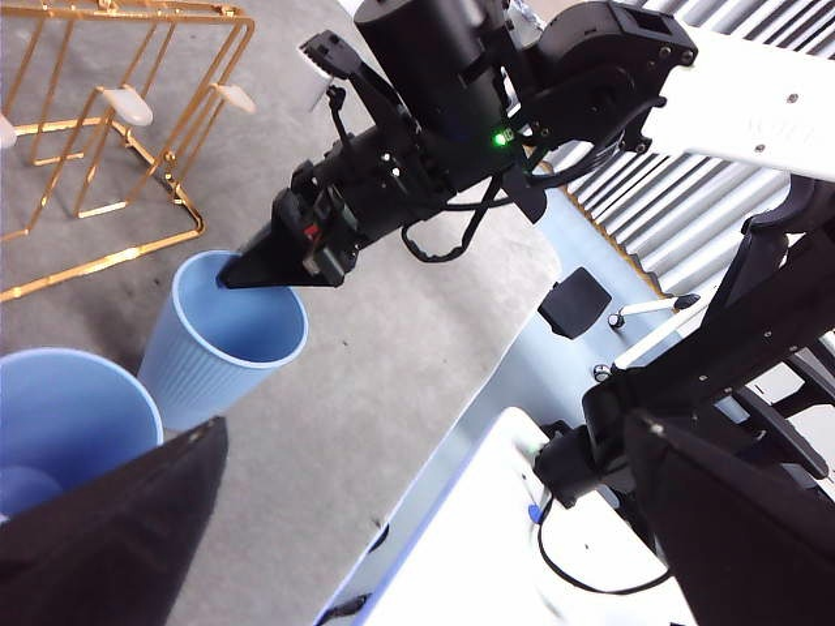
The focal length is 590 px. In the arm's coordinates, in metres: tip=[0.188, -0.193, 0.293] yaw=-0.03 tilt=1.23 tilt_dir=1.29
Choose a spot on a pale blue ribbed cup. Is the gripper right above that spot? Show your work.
Pale blue ribbed cup: at (218, 364)
Spot straight below the gripper: below the picture
Offset right in the picture ≈ -0.014 m
Offset up in the picture ≈ 0.143 m
Picture right, in the arm's axes = (cos(yaw), sin(yaw)) = (cos(-0.03), sin(-0.03)) = (1.000, -0.030)
Picture up, in the arm's axes = (-sin(yaw), cos(yaw)) = (0.030, 1.000)
Move = offset right × picture right + offset up × picture up = -0.014 × (1.000, -0.030) + 0.143 × (0.030, 1.000) = (-0.010, 0.143) m
Target = tip + move = (0.188, -0.193) + (-0.010, 0.143) = (0.178, -0.050) m
Distance to move = √((-0.010)² + 0.143²) = 0.143 m
Lined up (within 0.02 m)? 0.143 ≥ 0.02, so no
